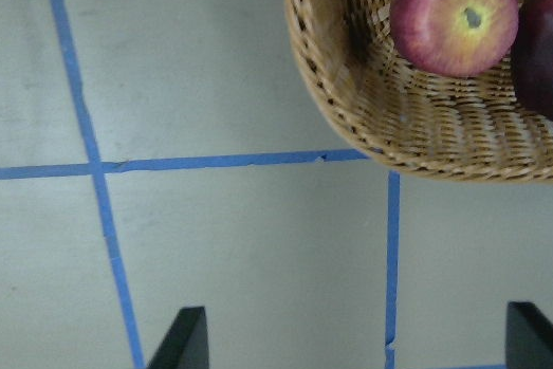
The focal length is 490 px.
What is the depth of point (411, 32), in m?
0.287
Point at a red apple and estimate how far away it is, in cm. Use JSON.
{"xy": [455, 1], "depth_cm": 27.7}
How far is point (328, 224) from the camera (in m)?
0.414
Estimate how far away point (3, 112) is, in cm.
36.3
